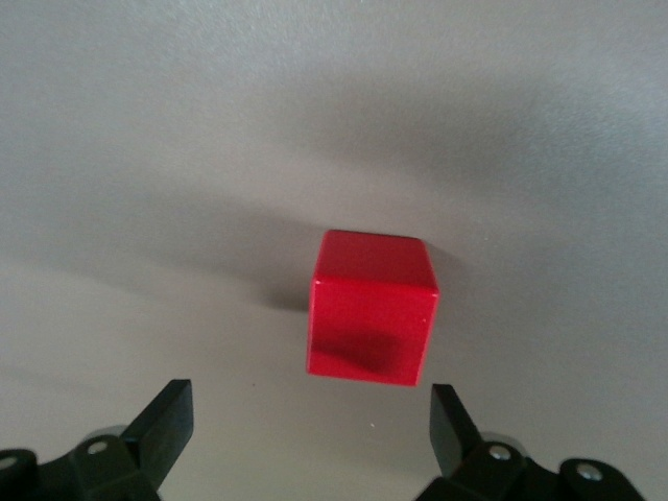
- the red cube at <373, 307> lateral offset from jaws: Right: 0.025 metres
